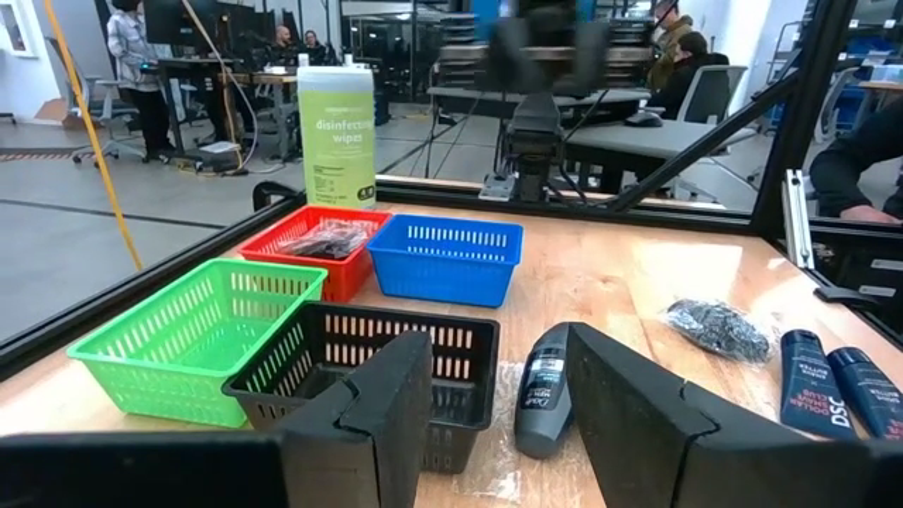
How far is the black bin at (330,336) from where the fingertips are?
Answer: Approximately 28 cm.
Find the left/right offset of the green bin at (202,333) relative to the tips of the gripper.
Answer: 23 cm left.
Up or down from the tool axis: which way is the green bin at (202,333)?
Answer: Down.
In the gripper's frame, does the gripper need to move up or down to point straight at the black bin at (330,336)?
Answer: Down.
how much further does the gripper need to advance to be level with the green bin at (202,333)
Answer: Approximately 25 cm.
